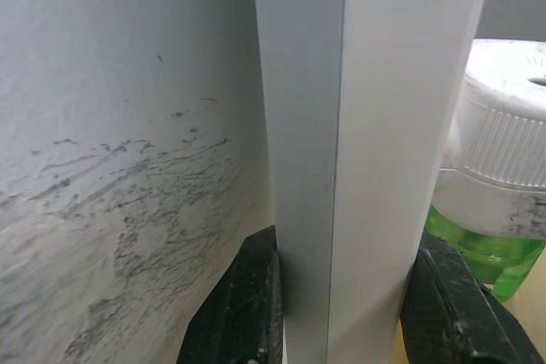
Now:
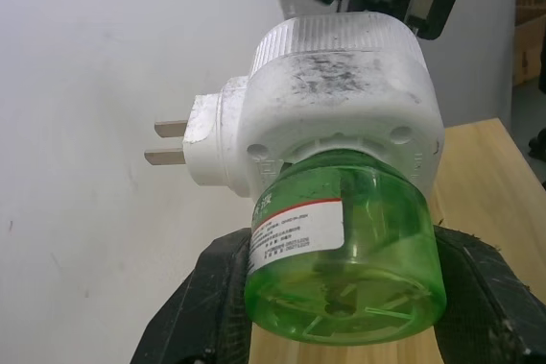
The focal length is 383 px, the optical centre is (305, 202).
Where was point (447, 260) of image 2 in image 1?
on the gripper
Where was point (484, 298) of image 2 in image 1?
on the gripper
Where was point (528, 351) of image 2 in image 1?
on the gripper
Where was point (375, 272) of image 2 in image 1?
moved
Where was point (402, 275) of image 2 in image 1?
moved
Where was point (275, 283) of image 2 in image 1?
moved
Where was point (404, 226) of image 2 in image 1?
on the gripper
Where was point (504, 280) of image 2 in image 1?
on the gripper
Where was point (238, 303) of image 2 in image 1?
on the gripper
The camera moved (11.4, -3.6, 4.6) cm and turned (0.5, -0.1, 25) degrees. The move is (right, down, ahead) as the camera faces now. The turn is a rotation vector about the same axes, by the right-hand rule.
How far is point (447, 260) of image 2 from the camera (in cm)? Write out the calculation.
Same point in image 1: it moves with the camera, so can't triangulate
Depth by eye ≈ 7.9 cm
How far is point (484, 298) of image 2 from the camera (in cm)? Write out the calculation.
Same point in image 1: it moves with the camera, so can't triangulate
Depth by eye ≈ 6.5 cm
